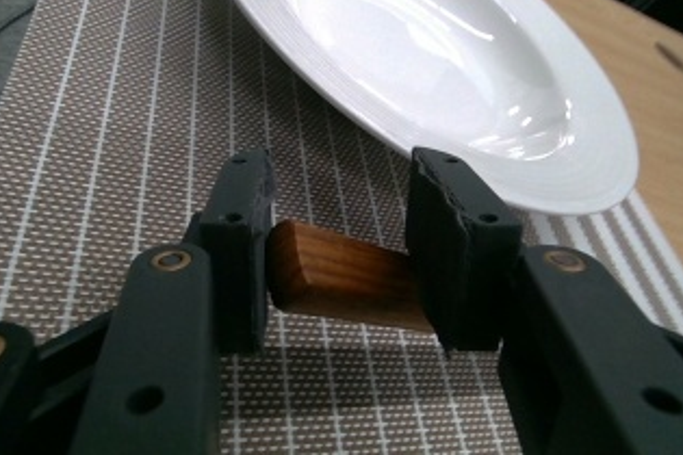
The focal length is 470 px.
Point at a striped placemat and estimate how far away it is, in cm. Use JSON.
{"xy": [152, 87], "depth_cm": 14.9}
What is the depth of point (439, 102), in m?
0.213
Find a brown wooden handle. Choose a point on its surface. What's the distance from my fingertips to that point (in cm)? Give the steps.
Where the fingertips would meet: pixel (352, 222), depth ≈ 11.2 cm
Brown wooden handle: pixel (343, 278), depth ≈ 9.0 cm
Forward = object depth - fingertip depth = 9.0 - 11.2 = -2.2 cm
Right of the fingertips ≈ -0.4 cm
Down from the fingertips ≈ 0.9 cm
Distance = √(forward² + right² + down²) = √((-2.2)² + (-0.4)² + 0.9²) = 2.4 cm
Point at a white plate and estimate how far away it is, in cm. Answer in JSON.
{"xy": [406, 24], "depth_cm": 23.9}
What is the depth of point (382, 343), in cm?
13.3
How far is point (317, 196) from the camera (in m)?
0.154
